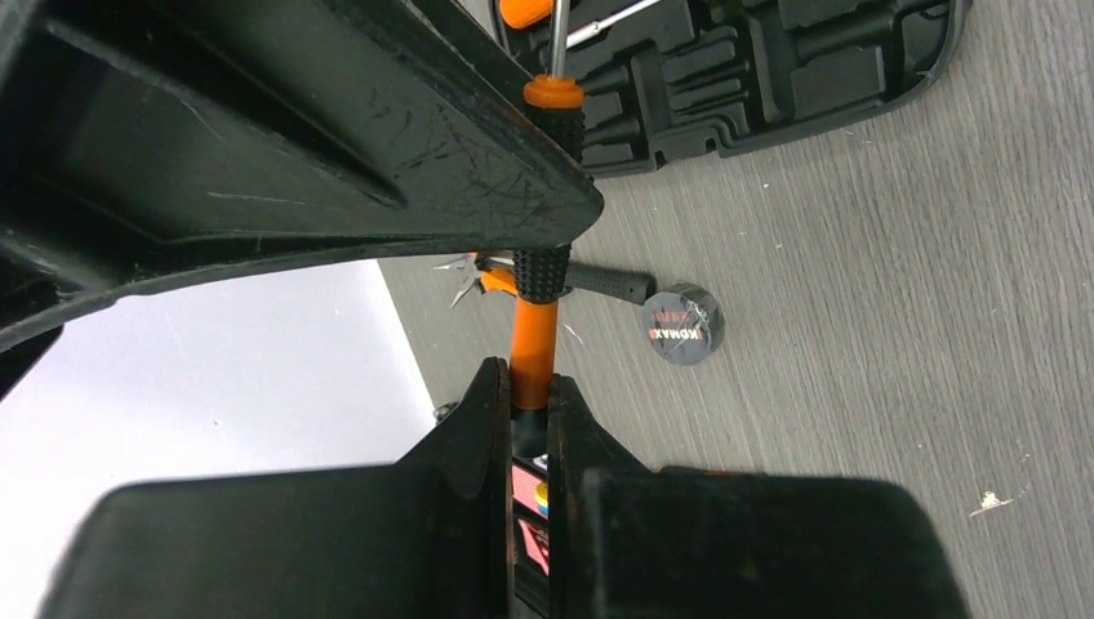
Q1. Is the round grey disc more than 4 inches in width?
A1. Nope

Q2. Estimate the distance that separates the round grey disc @ (681,310) and the orange-and-black screwdriver @ (552,90). Give it in inches. A rough figure will do.
A2. 11

Q3. how far away is the round grey disc from the camera in this shot
Give it in inches. A rough figure will do.
A3. 14

Q4. So how far away from us is the orange-and-black screwdriver in this picture, in inches? A rough figure will do.
A4. 4

